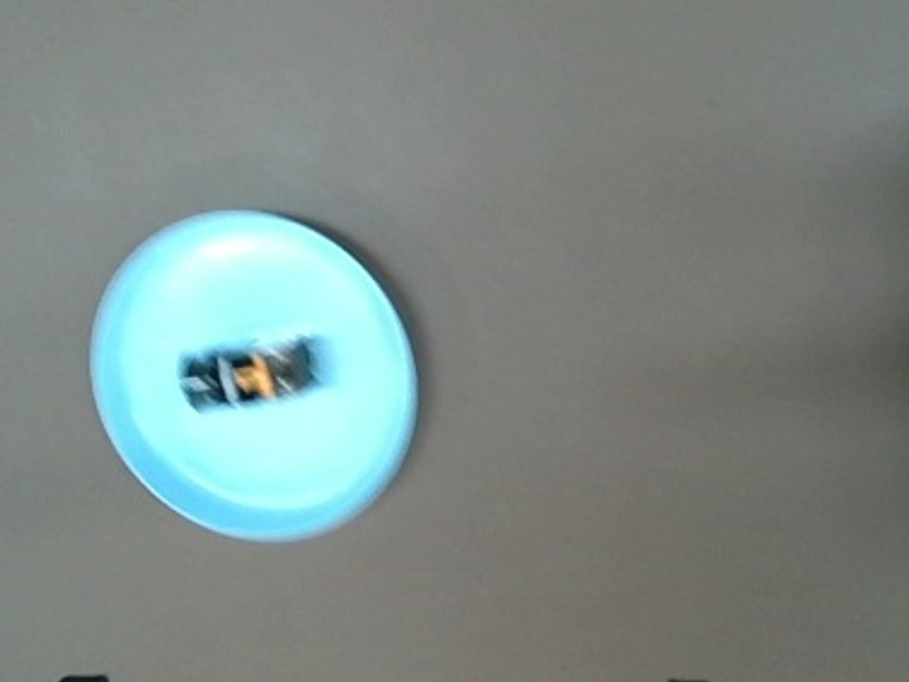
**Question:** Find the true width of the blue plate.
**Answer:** about 191 mm

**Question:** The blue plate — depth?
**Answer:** about 550 mm

